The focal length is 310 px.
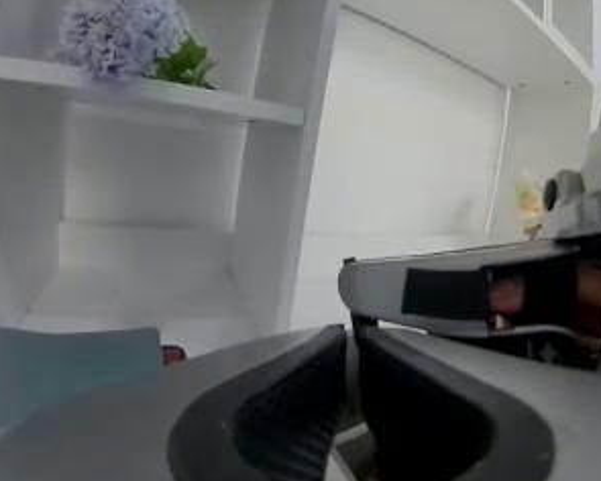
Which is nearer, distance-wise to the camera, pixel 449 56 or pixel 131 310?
pixel 131 310

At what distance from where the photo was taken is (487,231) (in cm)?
79.5

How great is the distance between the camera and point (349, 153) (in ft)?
1.805

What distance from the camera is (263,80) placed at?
1.246 ft

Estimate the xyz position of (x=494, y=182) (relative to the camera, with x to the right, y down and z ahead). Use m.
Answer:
(0.547, -0.150, 0.755)

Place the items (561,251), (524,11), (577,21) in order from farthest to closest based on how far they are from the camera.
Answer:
(577,21)
(524,11)
(561,251)

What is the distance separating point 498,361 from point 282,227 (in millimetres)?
233

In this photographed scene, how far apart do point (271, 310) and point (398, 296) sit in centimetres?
20.4

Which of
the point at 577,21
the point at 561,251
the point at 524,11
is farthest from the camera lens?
the point at 577,21

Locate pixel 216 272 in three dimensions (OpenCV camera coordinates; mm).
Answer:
(-133, 52, 501)

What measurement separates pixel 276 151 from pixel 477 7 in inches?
15.85

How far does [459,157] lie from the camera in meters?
0.672

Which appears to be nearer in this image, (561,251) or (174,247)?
(561,251)

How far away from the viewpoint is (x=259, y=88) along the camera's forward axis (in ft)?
1.297

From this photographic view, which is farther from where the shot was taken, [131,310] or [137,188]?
[137,188]

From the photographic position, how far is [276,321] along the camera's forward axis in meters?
0.304

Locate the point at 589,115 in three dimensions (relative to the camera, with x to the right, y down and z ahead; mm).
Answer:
(672, -267, 487)

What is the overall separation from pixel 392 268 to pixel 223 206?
39.7cm

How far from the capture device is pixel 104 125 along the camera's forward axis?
1.269 ft

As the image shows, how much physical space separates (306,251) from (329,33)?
0.383 metres

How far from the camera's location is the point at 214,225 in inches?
19.37

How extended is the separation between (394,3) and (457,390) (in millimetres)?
555

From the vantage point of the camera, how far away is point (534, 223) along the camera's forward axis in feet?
1.652
